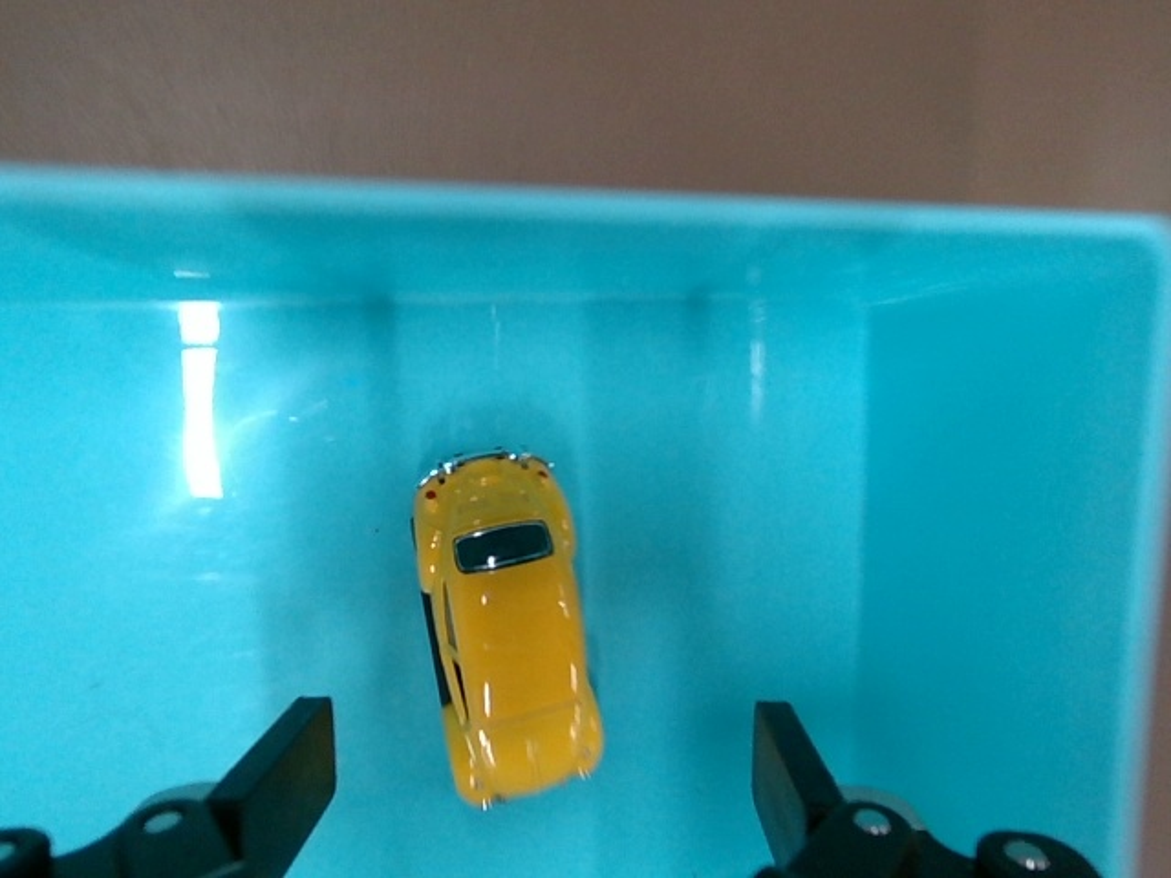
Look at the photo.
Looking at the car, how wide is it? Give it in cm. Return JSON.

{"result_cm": 3.5}

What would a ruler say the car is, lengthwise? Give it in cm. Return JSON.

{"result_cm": 8.1}

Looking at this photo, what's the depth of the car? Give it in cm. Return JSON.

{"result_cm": 16.3}

